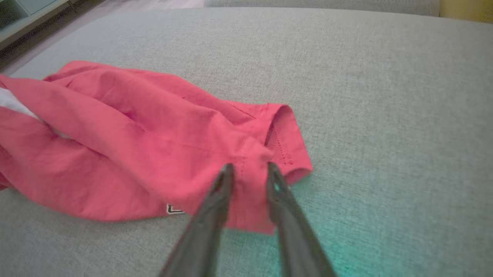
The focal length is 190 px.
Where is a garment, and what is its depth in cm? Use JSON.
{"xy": [134, 142], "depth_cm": 12.7}
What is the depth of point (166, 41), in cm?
25.6
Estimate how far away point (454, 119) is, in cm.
12.9
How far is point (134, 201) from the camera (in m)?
0.129
